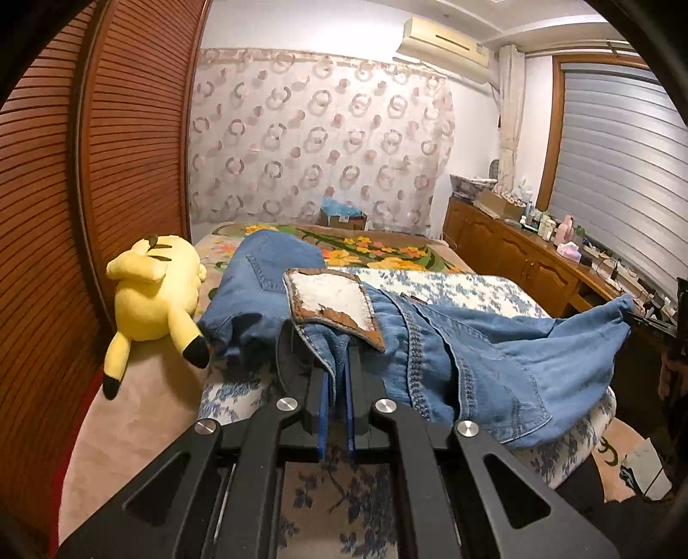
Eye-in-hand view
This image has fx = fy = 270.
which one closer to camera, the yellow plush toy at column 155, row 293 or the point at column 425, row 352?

point at column 425, row 352

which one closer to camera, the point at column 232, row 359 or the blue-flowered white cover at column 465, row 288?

point at column 232, row 359

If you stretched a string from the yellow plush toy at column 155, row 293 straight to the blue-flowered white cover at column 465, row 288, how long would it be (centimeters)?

66.0

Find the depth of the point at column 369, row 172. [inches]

77.3

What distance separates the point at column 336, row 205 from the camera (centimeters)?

199.6

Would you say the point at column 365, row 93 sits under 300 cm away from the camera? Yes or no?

Yes.

